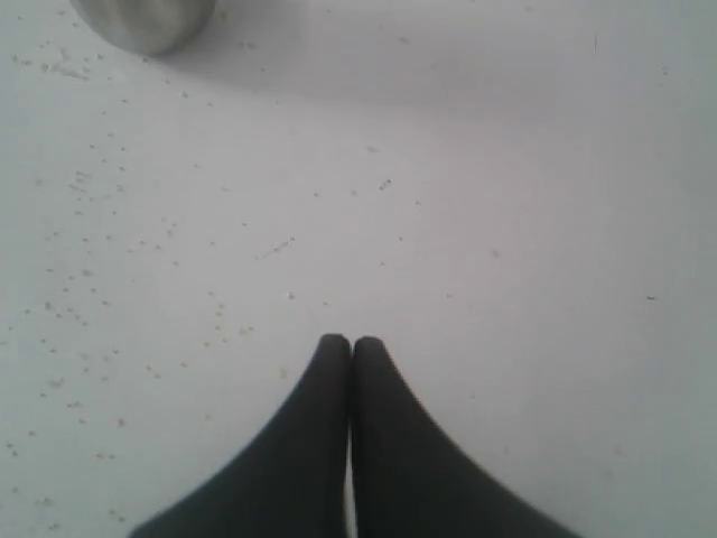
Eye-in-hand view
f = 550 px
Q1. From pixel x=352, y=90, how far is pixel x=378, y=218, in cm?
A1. My estimate is 8.2 centimetres.

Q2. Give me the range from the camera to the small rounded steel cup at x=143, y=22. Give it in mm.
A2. Approximately 276 millimetres.

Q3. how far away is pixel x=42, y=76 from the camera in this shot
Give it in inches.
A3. That's 12.2 inches.

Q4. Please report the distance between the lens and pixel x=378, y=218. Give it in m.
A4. Around 0.285 metres.

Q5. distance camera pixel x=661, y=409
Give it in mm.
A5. 252 millimetres or so.

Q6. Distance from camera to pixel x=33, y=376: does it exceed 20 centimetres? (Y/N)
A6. Y

